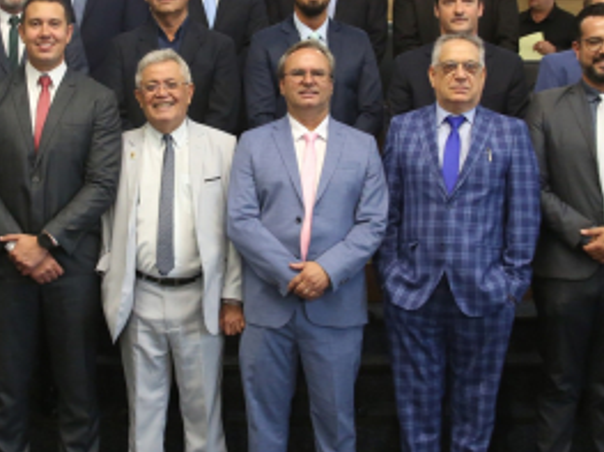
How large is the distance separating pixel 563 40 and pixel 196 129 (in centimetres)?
282

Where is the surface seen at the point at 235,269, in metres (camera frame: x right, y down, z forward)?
(-0.22, 0.14, 3.62)

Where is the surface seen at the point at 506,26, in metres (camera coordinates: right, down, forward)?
(0.89, -0.88, 4.79)

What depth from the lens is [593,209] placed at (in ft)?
12.0

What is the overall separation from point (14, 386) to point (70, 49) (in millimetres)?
1281

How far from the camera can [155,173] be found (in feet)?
11.8

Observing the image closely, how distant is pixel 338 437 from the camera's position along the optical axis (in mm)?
3616

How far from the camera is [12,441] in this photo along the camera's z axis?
11.8ft

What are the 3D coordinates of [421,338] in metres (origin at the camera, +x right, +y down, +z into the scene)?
(0.39, 0.36, 3.59)

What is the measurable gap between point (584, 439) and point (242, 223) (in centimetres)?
171

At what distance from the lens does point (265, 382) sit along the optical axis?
11.8ft

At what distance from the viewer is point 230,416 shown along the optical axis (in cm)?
425

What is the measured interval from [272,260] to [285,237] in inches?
4.4

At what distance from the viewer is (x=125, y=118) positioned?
4.05 meters

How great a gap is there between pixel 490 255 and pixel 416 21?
1.55m

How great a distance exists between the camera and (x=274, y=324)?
353 cm

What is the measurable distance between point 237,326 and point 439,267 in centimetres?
69

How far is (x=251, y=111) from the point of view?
4.01m
